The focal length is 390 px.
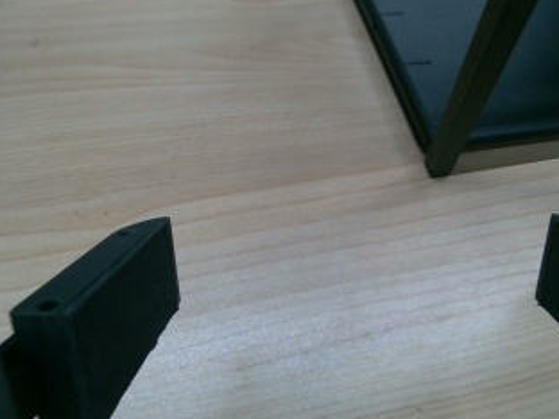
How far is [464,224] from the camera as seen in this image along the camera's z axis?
0.128 meters

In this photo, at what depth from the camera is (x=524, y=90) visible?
0.146 meters

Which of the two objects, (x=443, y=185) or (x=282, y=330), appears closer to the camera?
(x=282, y=330)

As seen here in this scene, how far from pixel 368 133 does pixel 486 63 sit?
0.184ft

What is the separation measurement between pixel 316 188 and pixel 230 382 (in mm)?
69

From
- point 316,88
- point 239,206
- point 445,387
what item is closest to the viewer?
point 445,387

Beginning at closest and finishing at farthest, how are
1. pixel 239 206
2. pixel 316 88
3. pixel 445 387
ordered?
pixel 445 387 → pixel 239 206 → pixel 316 88

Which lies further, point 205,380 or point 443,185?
point 443,185

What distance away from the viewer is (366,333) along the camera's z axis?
0.366 ft

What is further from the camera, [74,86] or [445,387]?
[74,86]

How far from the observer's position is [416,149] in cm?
14.7

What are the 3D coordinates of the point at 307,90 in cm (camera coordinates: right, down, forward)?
(1.2, -5.1, 16.7)

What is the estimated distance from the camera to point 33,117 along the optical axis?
0.539ft

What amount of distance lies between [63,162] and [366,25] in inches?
5.80

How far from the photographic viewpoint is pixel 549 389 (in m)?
0.100

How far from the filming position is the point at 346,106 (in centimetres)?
16.0

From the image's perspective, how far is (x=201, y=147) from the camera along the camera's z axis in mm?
152

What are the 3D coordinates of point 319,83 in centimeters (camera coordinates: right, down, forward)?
(1.8, -5.5, 16.9)

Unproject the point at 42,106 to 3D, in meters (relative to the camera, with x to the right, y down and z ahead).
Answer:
(-0.096, -0.042, 0.167)

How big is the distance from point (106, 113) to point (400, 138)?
4.66 inches

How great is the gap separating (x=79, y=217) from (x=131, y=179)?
2.1 cm

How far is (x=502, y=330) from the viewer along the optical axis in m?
0.109
